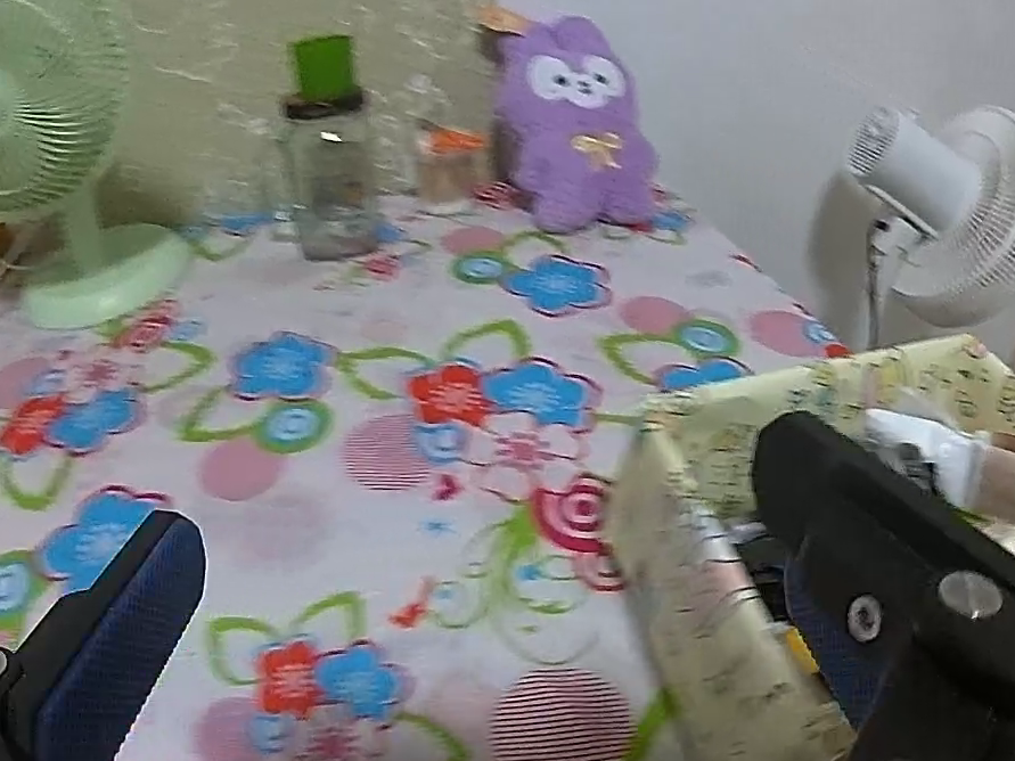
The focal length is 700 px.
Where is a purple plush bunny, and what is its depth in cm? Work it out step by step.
Position in the image: (569, 95)
Edge pixels: (517, 140), (636, 112)
Span in the image = √((636 - 517)² + (140 - 112)²) = 122 px
Actual span ≈ 11.6 cm
Distance = focal length · actual span / span in the image = 700 · 11.6 / 122 = 66.6 cm
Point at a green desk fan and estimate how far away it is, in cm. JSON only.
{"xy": [5, 54], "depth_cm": 36.6}
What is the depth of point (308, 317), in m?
0.523
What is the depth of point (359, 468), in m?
0.383
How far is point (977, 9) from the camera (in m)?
0.773
